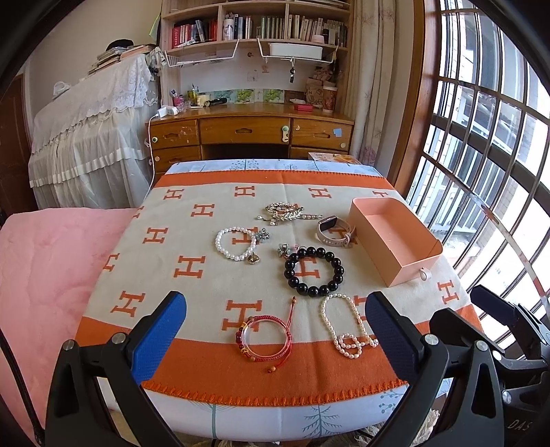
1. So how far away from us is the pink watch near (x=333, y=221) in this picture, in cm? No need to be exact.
38 centimeters.
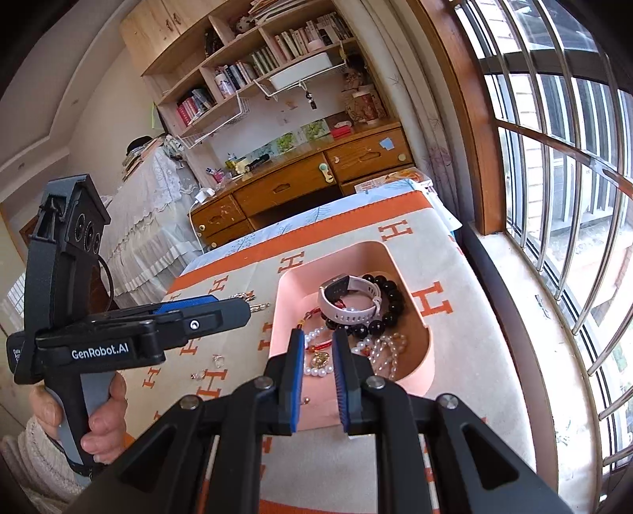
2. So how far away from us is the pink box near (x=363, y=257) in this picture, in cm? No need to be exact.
28 centimeters.
